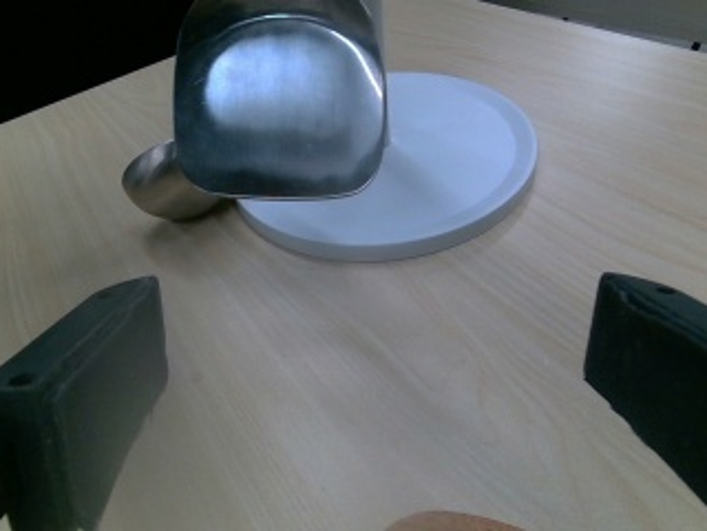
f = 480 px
The depth of the point at 471,175 is 29.6 cm.
Along the camera's viewing axis, the point at 595,357 is 9.0 cm out.
The distance between the lens and the point at 301,350 is 23.2 cm.
Measured from the camera, the point at 29,215 sits behind the point at 173,388 by 11.9 cm.
